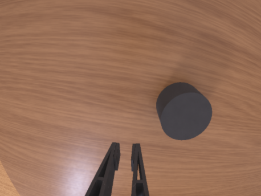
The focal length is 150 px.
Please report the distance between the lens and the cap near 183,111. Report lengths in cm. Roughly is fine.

Roughly 10 cm from the viewpoint.

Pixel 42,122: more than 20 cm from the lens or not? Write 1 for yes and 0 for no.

0

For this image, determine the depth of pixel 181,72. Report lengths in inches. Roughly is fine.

Somewhere near 4 in.

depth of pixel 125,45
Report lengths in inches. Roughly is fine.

Close to 4 in.

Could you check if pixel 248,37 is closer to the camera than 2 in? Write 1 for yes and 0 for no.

0

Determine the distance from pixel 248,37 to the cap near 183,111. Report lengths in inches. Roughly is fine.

It comes to 3 in.

